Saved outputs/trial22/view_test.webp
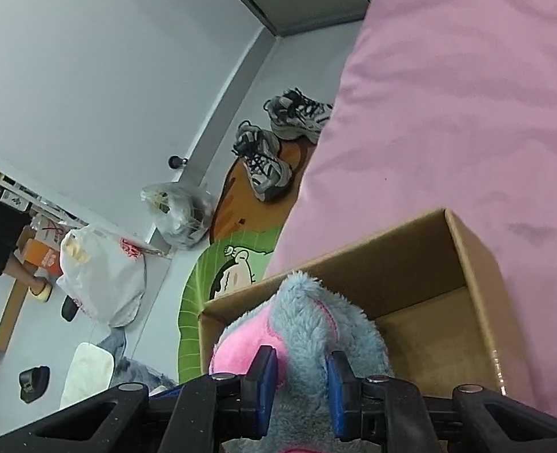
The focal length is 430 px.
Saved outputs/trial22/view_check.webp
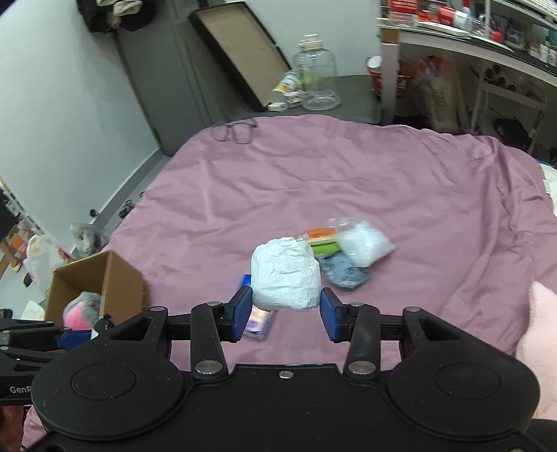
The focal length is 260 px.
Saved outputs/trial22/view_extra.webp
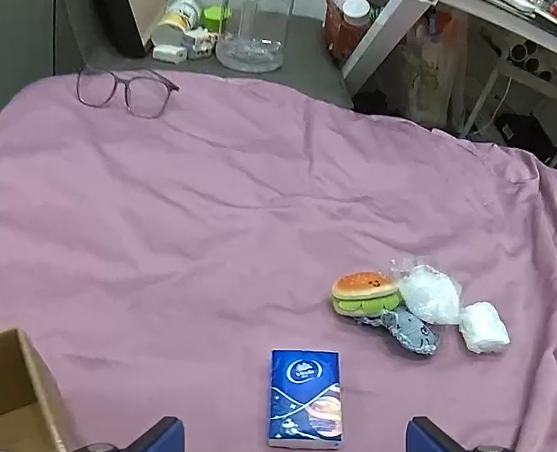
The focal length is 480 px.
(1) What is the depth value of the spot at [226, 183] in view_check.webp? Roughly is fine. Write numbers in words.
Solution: Nineteen inches
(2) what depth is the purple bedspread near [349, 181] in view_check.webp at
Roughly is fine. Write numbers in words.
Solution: Seventeen inches
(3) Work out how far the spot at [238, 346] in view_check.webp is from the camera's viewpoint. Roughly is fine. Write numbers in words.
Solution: Eleven inches
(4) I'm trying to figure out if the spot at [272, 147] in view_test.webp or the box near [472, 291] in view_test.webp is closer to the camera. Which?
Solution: The box near [472, 291] in view_test.webp
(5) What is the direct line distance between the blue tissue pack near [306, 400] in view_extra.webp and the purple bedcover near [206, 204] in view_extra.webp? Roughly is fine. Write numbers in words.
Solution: Nine inches
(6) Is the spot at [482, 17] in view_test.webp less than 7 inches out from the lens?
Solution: No
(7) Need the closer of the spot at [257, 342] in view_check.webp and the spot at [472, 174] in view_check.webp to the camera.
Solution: The spot at [257, 342] in view_check.webp
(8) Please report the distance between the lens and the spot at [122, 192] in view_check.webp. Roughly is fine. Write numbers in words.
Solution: Fifty-four inches
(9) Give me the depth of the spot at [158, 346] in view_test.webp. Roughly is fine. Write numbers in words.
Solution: Forty-five inches
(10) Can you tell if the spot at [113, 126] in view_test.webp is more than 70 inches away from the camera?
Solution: No
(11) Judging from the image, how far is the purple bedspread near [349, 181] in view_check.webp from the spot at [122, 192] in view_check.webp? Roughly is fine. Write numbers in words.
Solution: Fifty-seven inches
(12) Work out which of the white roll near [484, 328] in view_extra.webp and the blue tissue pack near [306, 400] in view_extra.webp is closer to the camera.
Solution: The blue tissue pack
